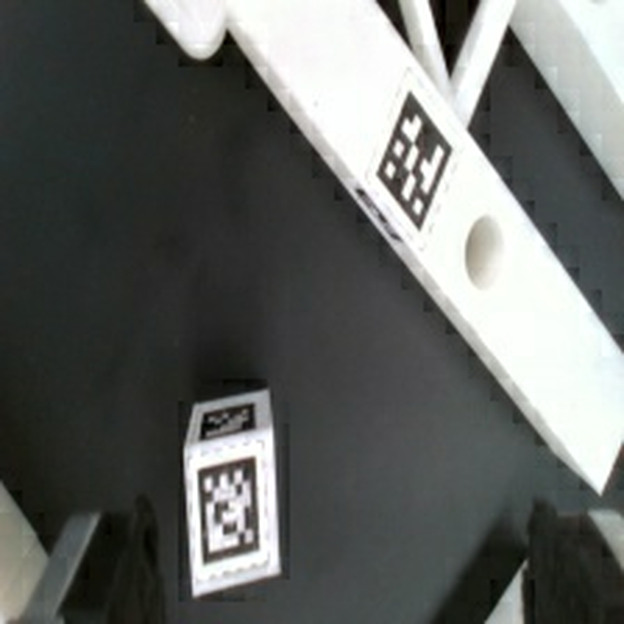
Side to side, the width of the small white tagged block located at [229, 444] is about 29 mm.
